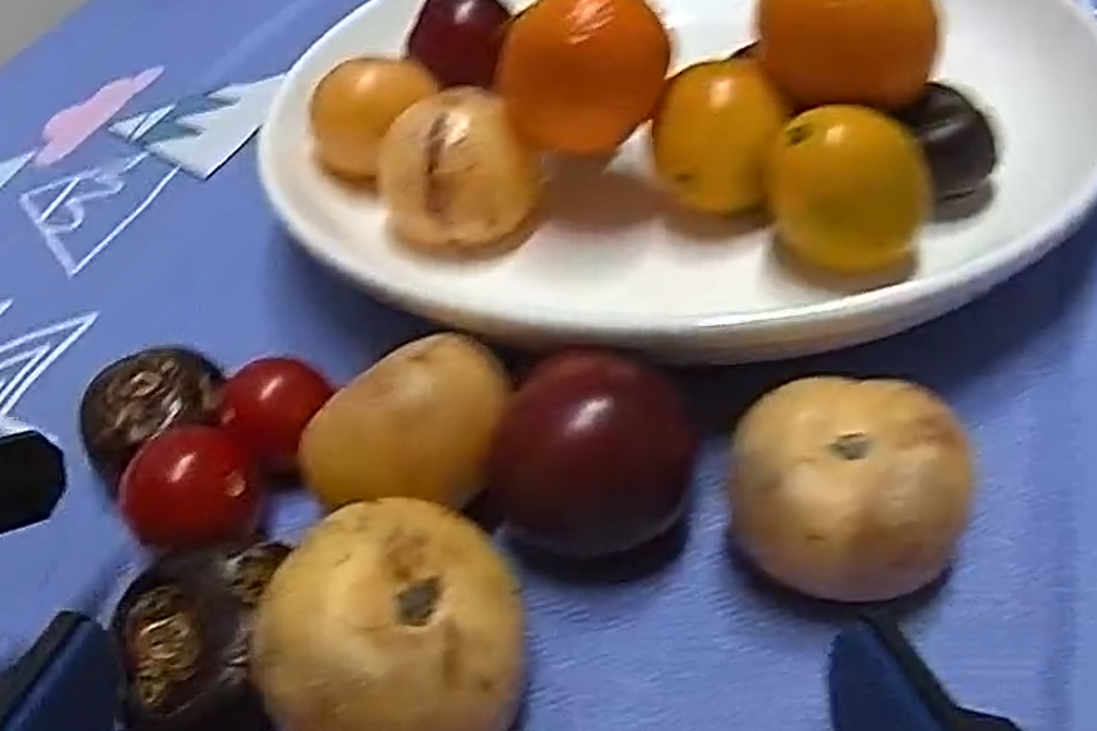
### Which side of the frame should the arm head for if it wants to avoid the white oval plate located at (1051, 17): right or left?
Left.

### Which vertical rule-of-thirds line is the white oval plate located at (1051, 17) farther from: left or right?
Left.

